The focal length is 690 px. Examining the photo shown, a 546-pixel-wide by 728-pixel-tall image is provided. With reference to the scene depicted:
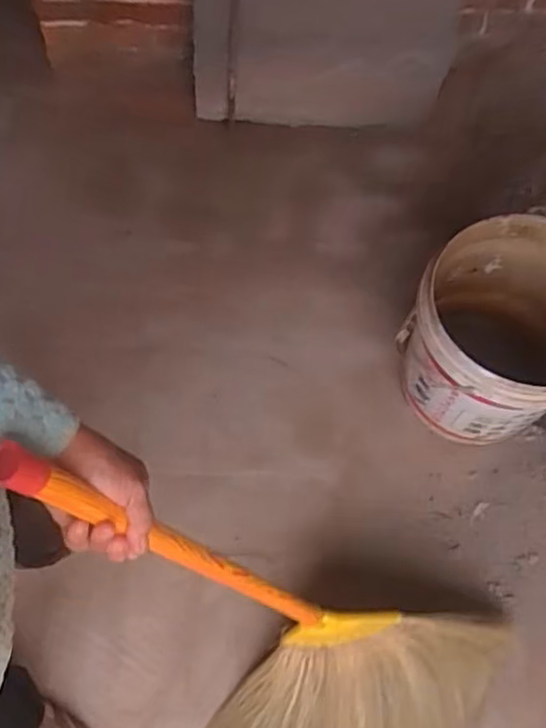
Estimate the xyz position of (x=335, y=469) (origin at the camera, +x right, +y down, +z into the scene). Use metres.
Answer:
(0.104, 0.178, 1.174)

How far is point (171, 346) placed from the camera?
122.3 centimetres

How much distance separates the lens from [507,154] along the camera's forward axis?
4.146 ft

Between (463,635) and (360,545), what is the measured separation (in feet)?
0.70

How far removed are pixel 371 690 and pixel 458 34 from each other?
1.06 m

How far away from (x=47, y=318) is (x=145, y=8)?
1.901ft

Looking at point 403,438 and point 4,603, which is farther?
point 403,438

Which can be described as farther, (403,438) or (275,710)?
(403,438)

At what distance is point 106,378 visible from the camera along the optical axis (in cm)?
120.9

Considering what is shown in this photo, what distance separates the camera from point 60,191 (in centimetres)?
134.0

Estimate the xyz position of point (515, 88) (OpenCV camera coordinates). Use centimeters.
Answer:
(42.5, -48.6, 122.3)

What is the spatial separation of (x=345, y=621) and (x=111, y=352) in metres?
0.61

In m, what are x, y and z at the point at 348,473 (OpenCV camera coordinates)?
(0.126, 0.184, 1.174)

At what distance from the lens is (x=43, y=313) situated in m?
1.24

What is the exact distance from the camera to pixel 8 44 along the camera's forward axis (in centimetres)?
167.6

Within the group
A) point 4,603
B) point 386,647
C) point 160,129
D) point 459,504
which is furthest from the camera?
point 160,129

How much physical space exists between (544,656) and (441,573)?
7.39 inches

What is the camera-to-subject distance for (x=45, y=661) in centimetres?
106.8

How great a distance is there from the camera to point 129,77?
1.30 meters

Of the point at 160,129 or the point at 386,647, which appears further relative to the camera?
the point at 160,129

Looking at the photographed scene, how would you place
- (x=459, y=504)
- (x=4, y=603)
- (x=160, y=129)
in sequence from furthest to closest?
1. (x=160, y=129)
2. (x=459, y=504)
3. (x=4, y=603)

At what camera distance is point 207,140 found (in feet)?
4.34

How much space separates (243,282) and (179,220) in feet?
0.58
